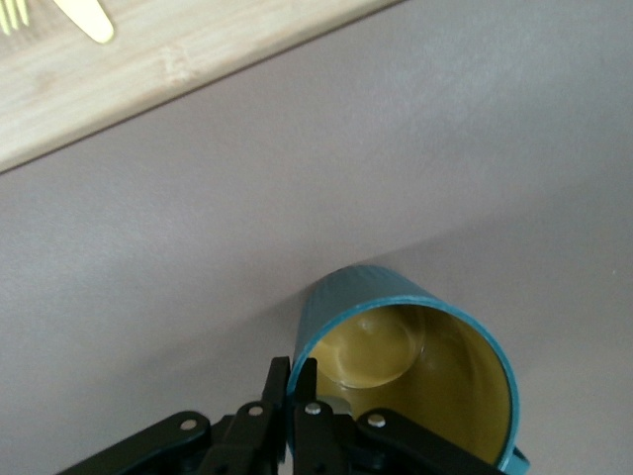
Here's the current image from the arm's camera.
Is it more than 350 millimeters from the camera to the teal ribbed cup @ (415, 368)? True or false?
false
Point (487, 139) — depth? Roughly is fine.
21 centimeters
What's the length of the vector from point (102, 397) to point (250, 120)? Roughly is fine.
19 centimeters
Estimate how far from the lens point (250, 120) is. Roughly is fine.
21 centimeters
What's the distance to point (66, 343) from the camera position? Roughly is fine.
22 centimeters
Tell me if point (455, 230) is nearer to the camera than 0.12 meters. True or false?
false
